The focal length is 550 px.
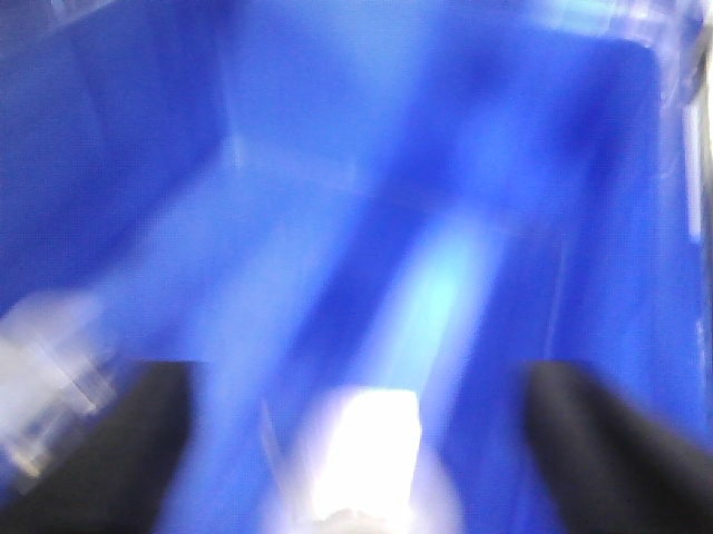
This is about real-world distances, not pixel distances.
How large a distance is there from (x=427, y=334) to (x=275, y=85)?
0.220 meters

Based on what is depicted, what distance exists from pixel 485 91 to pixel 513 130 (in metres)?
0.035

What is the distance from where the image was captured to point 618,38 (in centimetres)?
32.5

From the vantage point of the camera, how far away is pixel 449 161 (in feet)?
1.354

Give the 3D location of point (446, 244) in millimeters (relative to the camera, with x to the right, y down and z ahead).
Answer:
(68, -4, 408)

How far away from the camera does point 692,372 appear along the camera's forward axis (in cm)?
17.7

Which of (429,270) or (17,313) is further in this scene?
(429,270)

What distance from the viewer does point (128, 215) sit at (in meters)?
0.384

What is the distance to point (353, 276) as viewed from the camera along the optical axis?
0.382 meters

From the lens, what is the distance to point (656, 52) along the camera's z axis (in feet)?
1.021

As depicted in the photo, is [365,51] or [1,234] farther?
[365,51]

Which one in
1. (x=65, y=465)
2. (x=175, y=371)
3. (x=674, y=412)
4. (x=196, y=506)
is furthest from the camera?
(x=196, y=506)

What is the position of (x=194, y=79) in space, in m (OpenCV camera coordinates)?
(-0.117, -0.123, 0.400)

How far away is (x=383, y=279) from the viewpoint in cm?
38.1

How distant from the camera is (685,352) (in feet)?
0.602

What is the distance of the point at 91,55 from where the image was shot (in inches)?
12.35

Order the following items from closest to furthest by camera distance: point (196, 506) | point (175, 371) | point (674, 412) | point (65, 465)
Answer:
1. point (65, 465)
2. point (175, 371)
3. point (674, 412)
4. point (196, 506)

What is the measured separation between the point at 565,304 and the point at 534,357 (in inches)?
1.70

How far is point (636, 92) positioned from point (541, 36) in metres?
0.065

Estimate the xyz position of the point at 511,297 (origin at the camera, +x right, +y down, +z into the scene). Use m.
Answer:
(0.107, 0.033, 0.376)

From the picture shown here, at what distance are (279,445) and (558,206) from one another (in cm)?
25.6

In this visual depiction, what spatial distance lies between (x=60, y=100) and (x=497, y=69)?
0.858ft

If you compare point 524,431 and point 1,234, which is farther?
point 1,234
